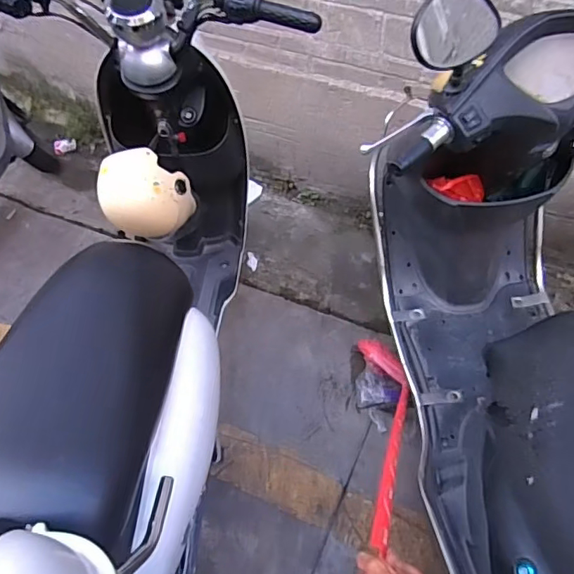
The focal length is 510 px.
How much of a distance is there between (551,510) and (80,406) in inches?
27.07

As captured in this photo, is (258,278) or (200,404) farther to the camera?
(258,278)

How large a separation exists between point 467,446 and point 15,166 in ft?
6.530

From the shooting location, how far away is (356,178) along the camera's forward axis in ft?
6.588

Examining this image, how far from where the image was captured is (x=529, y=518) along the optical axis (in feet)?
2.518

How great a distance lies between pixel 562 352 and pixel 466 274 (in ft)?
1.671

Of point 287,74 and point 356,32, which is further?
point 287,74

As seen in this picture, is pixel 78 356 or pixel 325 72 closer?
pixel 78 356

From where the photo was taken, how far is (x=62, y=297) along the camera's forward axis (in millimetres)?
807

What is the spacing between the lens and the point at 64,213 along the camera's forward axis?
205.3 cm

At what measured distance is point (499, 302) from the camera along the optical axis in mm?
1405

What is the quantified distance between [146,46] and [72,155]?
1.503 m

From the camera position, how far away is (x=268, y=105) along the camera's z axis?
1.961m

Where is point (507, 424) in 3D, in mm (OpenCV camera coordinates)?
(374, 233, 859)

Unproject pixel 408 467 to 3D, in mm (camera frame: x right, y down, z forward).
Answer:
(327, 487, 1367)

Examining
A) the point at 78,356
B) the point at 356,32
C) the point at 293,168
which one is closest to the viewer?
the point at 78,356

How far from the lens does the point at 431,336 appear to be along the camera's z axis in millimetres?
1358

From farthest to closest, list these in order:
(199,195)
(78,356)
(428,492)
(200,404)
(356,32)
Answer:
1. (356,32)
2. (199,195)
3. (428,492)
4. (200,404)
5. (78,356)

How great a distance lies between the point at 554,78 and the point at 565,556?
0.735 meters

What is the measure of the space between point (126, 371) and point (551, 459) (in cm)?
65.4

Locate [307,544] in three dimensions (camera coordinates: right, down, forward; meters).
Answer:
(0.051, 0.648, 1.277)

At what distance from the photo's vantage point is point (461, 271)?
1.364 metres

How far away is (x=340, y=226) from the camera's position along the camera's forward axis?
2083 mm
